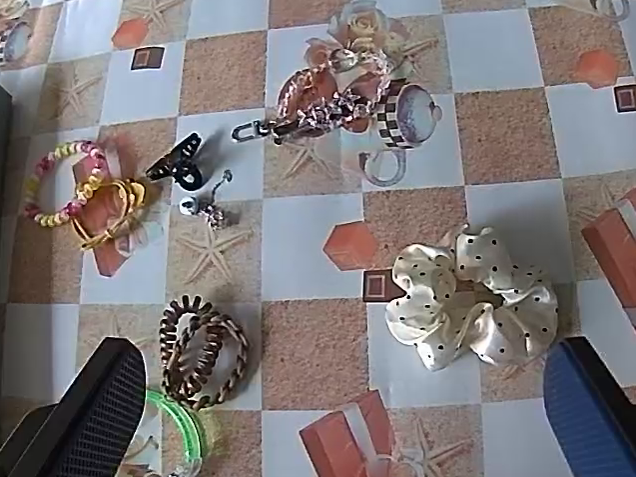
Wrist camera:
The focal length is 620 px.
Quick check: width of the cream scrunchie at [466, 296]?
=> I'd say 0.067 m.
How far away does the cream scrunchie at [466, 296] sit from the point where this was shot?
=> Estimated at 0.323 m.
